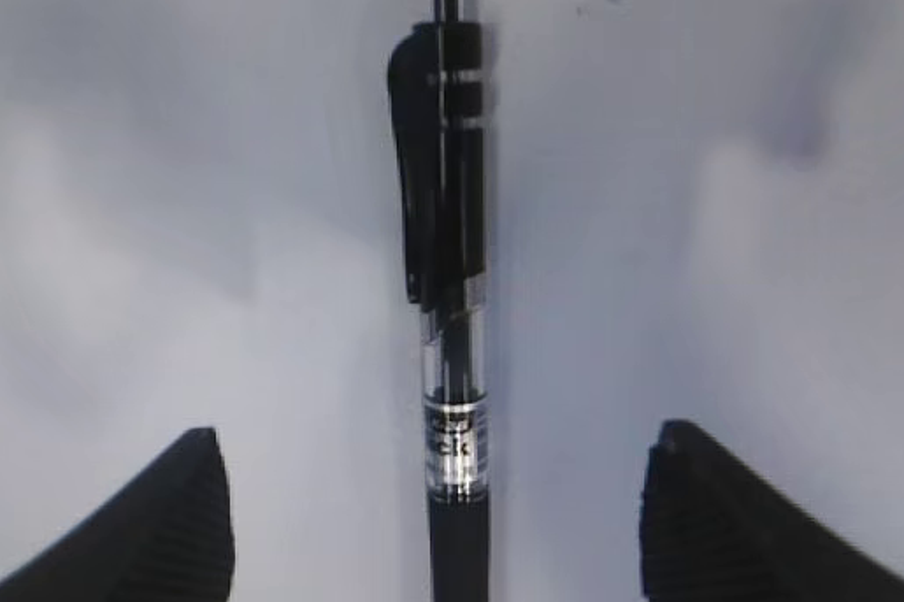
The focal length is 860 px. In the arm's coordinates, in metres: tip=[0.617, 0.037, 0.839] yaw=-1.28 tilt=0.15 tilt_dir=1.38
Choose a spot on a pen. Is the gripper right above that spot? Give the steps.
Pen: pixel (437, 64)
Where the gripper would land: (451, 345)
Error right in the image ≈ -0.003 m
Error up in the image ≈ 0.048 m
Image right, in the arm's axes = (cos(yaw), sin(yaw)) = (cos(-1.28), sin(-1.28)) = (0.287, -0.958)
Image up, in the arm's axes = (-sin(yaw), cos(yaw)) = (0.958, 0.287)
Move = error right · image right + error up · image up = -0.003 · (0.287, -0.958) + 0.048 · (0.958, 0.287) = (0.045, 0.017) m
New position = tip + move = (0.617, 0.037) + (0.045, 0.017) = (0.662, 0.054) m
Distance to move = √(0.045² + 0.017²) = 0.048 m
Lined up (within 0.02 m)? 0.048 ≥ 0.02, so no
